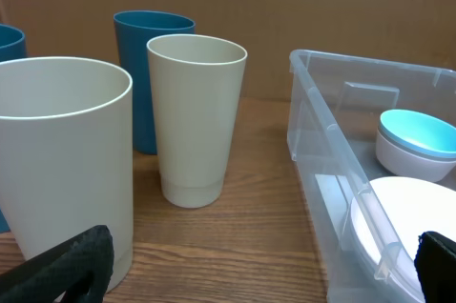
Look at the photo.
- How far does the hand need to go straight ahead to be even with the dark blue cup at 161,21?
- 0.336 m.
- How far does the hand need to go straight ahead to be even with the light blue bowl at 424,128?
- 0.349 m.
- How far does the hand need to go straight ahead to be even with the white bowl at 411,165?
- 0.274 m.
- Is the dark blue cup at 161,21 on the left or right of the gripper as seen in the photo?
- Left.
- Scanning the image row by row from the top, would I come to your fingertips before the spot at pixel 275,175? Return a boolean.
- False.
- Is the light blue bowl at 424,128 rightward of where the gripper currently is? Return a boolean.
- True
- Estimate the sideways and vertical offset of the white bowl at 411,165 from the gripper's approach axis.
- Right: 0.189 m / down: 0.144 m.
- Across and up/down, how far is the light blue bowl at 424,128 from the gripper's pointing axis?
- Right: 0.235 m / down: 0.126 m.
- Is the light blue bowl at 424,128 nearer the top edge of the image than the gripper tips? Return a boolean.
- True.
